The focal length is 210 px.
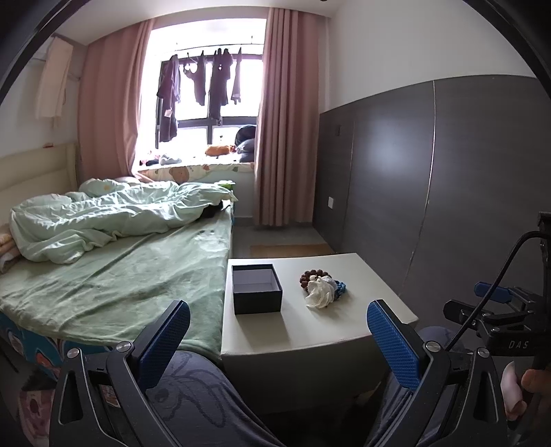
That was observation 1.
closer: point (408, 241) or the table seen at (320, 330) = The table seen at (320, 330)
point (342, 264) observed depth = 25.4 in
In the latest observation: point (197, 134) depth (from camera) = 99.2 in
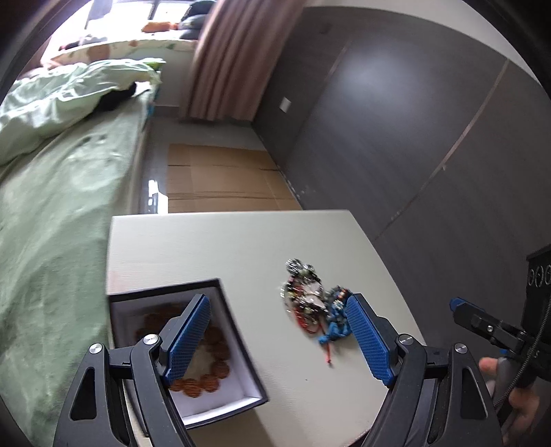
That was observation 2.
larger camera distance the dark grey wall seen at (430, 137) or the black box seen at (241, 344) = The dark grey wall
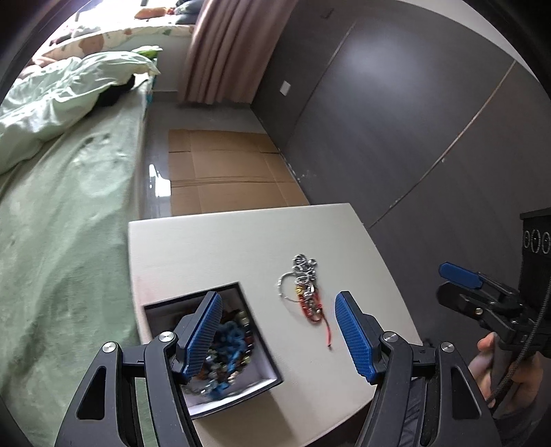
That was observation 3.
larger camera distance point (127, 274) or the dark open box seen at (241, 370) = Point (127, 274)
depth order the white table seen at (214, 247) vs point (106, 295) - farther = The white table seen at (214, 247)
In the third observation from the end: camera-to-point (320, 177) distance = 76.1 in
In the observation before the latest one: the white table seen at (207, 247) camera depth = 10.2 in
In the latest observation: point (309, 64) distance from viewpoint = 34.8 in
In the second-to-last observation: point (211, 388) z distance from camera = 6.0 in
